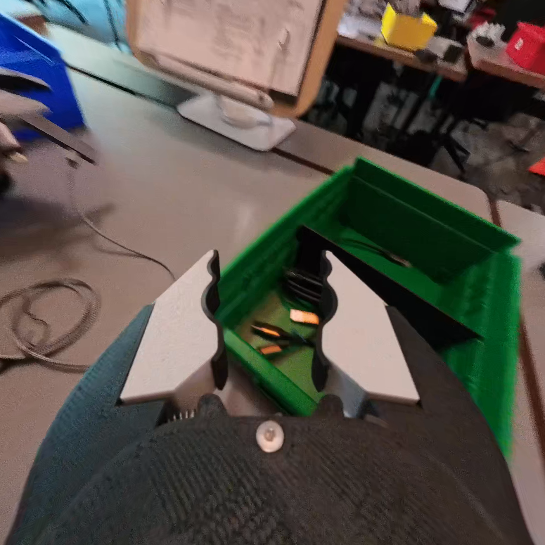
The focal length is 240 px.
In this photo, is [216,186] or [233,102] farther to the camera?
[233,102]

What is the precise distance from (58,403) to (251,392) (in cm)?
17.0

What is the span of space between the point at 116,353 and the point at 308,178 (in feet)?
1.46

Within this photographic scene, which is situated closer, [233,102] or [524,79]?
[233,102]

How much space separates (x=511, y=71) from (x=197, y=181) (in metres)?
1.56

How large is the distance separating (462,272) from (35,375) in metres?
0.49

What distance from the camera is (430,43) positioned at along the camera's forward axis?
1.39 m

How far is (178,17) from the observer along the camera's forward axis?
36.3 cm

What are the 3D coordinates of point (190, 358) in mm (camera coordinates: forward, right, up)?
(70, -24, -26)

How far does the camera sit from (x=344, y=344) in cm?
7.5

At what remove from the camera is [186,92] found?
22.29 inches

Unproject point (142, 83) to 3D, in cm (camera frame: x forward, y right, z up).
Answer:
(55.5, -30.8, 45.0)

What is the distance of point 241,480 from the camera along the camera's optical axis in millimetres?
44

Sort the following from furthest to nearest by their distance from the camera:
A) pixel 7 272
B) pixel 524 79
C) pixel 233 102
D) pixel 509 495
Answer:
pixel 524 79
pixel 233 102
pixel 7 272
pixel 509 495

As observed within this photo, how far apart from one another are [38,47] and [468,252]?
0.73m

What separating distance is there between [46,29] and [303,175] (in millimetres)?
861

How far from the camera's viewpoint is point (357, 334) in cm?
7.8

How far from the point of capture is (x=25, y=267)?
0.27m

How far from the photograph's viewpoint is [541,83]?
1055mm

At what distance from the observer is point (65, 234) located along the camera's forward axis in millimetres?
300

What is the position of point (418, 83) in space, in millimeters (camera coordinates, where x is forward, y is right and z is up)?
(1255, 780, 1008)

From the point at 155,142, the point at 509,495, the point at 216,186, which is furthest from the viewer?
the point at 155,142

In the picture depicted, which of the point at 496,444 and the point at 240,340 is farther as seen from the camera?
the point at 240,340
